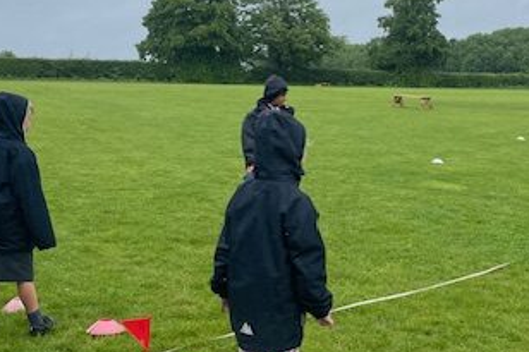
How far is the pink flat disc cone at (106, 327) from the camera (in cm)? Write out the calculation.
Endpoints: (87, 329), (125, 328)
Physical size ≈ 32.4 cm
Size in pixels = √((125 - 87)² + (329 - 328)²) = 38 px
Focal length ≈ 790 px
Depth = focal length · physical size / size in pixels = 790 · 32.4 / 38 = 673.6 cm
